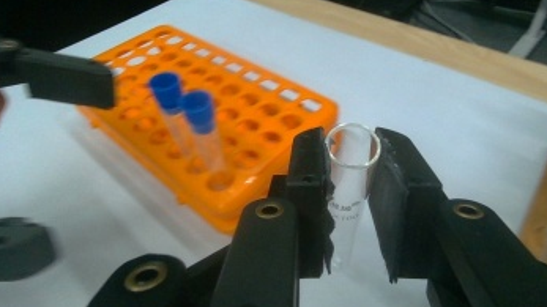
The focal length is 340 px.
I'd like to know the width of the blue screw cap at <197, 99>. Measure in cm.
1.2 centimetres
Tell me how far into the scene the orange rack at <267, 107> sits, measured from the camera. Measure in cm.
27.0 centimetres
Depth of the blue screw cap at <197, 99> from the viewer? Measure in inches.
6.8 inches
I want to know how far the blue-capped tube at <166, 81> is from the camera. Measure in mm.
178 millimetres
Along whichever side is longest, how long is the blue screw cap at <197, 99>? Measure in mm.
21 millimetres
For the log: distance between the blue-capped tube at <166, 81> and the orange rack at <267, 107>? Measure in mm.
101 millimetres
